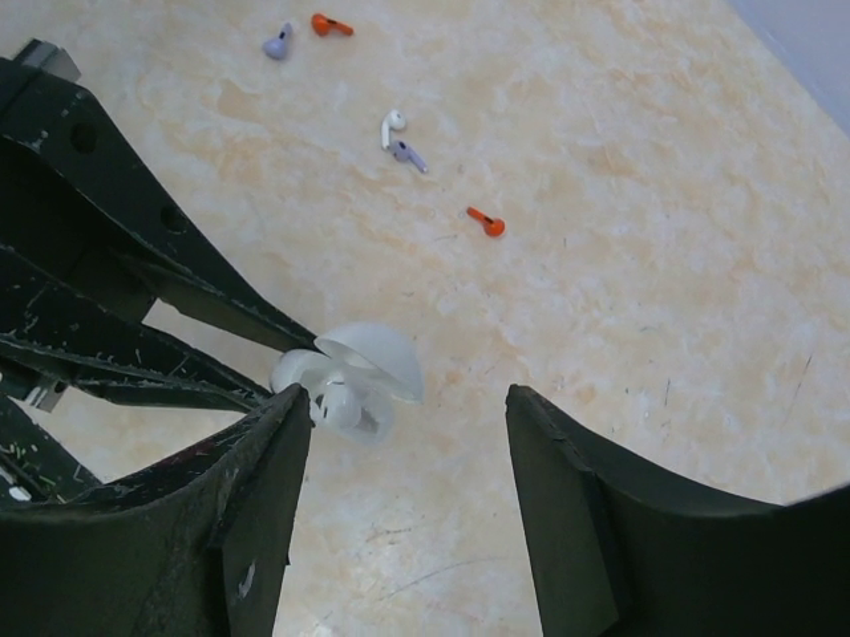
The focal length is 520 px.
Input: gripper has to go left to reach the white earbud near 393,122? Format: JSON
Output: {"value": true}
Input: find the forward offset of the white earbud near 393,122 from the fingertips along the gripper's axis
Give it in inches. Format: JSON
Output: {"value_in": 11.8}
